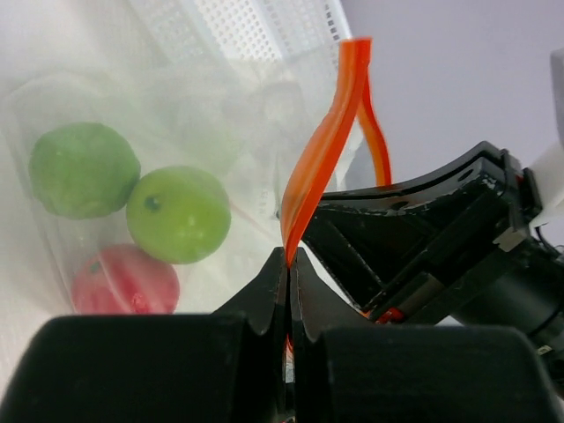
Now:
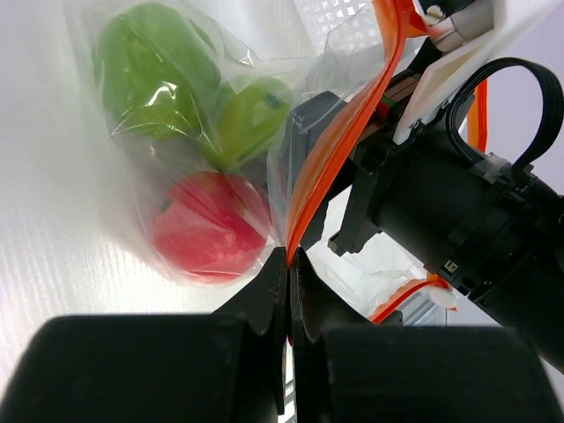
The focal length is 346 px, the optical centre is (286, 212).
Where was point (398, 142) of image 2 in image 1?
moved
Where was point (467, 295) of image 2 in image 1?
moved
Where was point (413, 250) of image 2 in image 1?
moved
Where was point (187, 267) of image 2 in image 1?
hidden
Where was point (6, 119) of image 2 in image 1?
out of view
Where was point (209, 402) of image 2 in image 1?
on the gripper
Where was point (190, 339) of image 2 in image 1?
on the gripper
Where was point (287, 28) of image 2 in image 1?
[171, 94]
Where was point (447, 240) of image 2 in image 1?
moved
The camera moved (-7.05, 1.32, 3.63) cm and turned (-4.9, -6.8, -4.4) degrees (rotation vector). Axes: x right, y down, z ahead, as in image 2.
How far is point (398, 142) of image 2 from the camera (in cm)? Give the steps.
Match in image 1: it moved, so can't triangulate
Depth: about 13.4 cm
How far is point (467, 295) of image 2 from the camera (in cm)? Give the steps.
Match in image 1: it moved, so can't triangulate
Depth: about 14.6 cm
